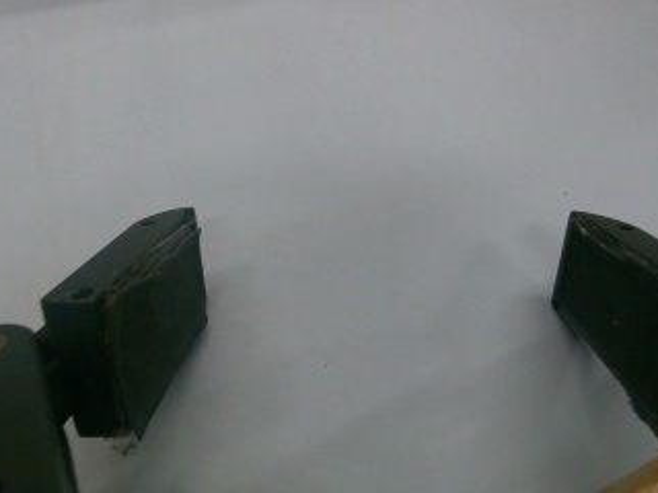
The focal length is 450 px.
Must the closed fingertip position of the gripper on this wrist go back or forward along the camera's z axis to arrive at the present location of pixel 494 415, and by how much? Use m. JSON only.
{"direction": "back", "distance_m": 0.018}

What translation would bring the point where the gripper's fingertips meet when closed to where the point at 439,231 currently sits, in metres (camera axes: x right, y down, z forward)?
(0.014, -0.006, 0.008)

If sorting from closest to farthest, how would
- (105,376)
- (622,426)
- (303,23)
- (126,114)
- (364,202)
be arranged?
(105,376) < (622,426) < (364,202) < (126,114) < (303,23)

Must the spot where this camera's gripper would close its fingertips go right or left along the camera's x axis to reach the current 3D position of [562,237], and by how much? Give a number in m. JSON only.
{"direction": "right", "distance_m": 0.048}

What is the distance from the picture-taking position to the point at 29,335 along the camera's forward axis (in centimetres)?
6.4

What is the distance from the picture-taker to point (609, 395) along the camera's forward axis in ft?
0.310

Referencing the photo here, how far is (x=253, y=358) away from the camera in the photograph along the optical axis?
3.98 inches

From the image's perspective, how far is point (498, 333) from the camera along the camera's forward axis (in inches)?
4.05

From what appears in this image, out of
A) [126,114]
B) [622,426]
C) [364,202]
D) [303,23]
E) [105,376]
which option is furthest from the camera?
[303,23]

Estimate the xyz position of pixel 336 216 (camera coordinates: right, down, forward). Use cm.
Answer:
(0.2, -0.8, 12.2)

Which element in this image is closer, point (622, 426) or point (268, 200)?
point (622, 426)

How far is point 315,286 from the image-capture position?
11.1cm

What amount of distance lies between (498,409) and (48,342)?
0.276 feet

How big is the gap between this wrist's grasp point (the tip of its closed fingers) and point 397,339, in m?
0.021

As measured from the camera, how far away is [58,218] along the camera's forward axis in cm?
12.3

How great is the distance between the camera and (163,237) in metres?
0.081

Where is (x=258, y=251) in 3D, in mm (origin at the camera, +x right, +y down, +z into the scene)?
(-18, 1, 116)

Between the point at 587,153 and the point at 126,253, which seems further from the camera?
the point at 587,153

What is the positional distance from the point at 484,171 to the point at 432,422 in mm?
74

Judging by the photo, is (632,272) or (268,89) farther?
(268,89)

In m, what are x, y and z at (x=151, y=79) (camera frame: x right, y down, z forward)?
(-0.060, -0.057, 0.155)

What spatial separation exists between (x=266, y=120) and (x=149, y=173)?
0.039 meters

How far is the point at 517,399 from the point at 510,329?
0.016 metres

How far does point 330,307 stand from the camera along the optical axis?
0.107m

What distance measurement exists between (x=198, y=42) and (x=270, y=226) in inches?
3.53

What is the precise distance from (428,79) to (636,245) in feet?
0.324

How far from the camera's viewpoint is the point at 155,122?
0.470 feet
